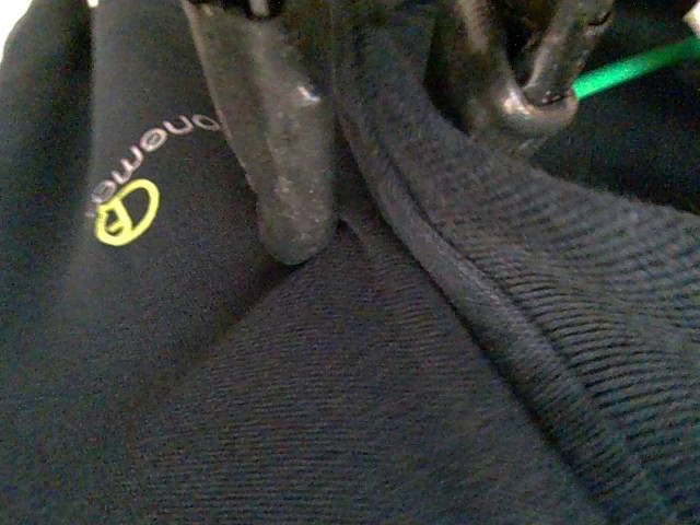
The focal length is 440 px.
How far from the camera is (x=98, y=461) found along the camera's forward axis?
0.082m

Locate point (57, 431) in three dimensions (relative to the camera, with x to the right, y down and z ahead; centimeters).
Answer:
(-6.5, 3.6, 9.5)

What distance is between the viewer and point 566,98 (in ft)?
0.204

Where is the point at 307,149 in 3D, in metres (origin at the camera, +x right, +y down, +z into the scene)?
(-0.006, -0.017, 0.061)

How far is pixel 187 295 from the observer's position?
10.2 cm

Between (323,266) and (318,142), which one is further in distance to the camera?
(323,266)

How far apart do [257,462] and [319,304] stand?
0.028 meters

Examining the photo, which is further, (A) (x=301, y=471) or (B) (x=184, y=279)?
(B) (x=184, y=279)

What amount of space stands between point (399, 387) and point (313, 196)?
3.3 cm

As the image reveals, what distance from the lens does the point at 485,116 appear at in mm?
69

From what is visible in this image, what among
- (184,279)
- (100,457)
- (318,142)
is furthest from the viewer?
(184,279)

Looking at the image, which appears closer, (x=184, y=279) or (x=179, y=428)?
(x=179, y=428)

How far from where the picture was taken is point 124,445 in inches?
3.17

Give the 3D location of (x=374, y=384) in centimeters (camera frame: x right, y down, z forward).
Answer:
(0.4, 1.8, 6.8)

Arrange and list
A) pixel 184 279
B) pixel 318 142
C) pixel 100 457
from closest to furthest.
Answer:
pixel 318 142 < pixel 100 457 < pixel 184 279

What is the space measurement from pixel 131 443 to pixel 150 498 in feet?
0.043

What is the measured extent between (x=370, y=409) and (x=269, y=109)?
0.150 ft

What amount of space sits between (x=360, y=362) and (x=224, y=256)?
0.160 feet

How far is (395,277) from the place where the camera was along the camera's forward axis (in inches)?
3.00

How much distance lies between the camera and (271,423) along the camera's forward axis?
0.070 m

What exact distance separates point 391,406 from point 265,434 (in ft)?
0.069

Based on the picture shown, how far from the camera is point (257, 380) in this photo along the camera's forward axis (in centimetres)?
7.5

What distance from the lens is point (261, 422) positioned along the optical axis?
0.070m
